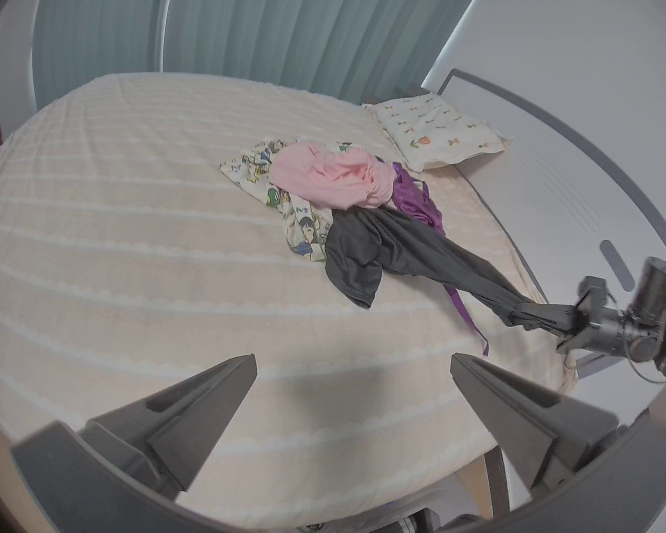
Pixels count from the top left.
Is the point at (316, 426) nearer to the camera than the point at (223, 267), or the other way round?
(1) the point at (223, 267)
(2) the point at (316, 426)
2

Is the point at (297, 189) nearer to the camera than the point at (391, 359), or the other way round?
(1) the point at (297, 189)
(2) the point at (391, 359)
2

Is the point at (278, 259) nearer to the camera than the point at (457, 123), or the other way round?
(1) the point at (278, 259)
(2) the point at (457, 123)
1

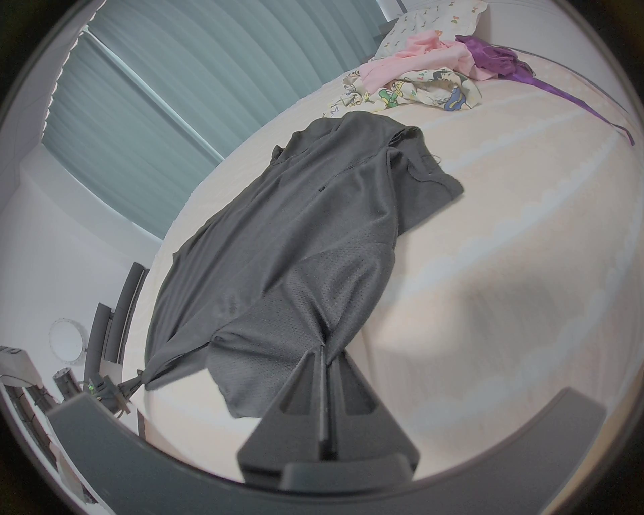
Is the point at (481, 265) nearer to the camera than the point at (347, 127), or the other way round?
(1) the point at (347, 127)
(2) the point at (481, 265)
2

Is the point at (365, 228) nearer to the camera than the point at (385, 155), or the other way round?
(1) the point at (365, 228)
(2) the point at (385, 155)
1

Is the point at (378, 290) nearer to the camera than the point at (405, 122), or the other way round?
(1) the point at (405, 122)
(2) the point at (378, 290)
2

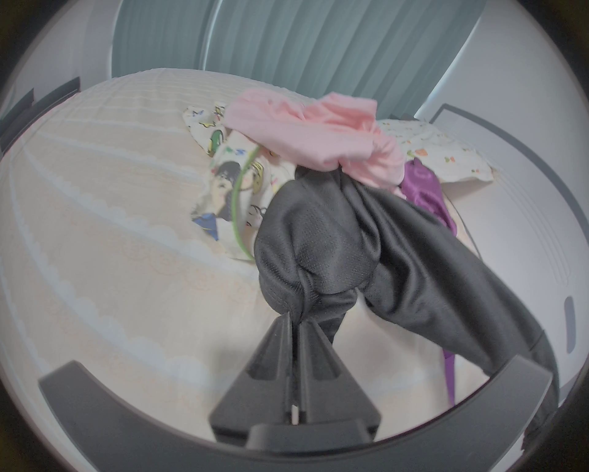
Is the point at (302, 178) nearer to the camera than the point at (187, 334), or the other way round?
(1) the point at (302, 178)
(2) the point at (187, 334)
2

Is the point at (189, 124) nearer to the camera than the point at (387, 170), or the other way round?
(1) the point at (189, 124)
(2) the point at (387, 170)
2

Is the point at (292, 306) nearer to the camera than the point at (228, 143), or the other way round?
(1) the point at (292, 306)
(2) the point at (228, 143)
1

